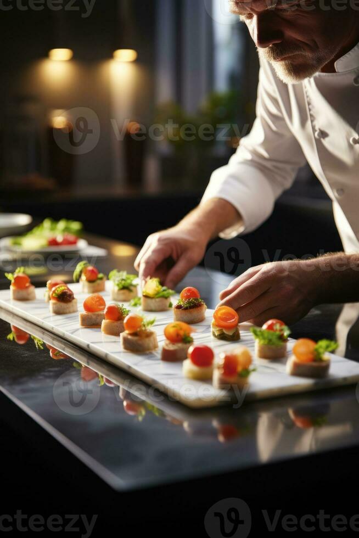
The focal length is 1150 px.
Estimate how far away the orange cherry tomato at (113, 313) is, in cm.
147.0
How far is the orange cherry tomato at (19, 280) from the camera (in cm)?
169.5
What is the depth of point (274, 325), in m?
1.381
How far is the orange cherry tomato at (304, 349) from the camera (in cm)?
129.6
